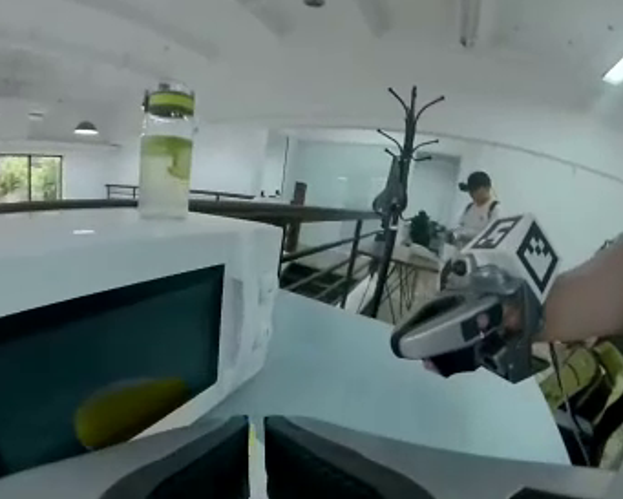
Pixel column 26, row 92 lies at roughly 3.398 m from the camera.
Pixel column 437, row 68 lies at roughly 3.411 m from the camera.
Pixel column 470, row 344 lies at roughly 0.239 m from the camera.
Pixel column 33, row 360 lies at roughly 0.122 m from the camera.
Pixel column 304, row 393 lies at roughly 0.415 m from the camera.
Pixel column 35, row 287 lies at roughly 0.122 m from the camera.
